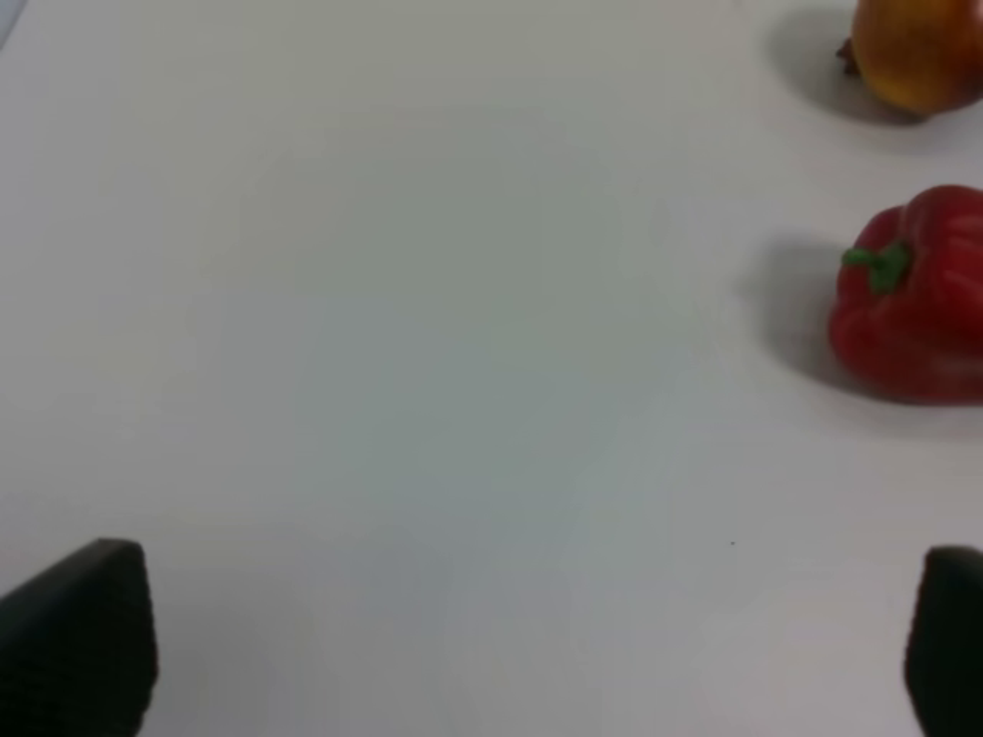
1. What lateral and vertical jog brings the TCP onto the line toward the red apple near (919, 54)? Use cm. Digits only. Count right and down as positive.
16.3, -4.7
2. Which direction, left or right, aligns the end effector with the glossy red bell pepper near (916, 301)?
right
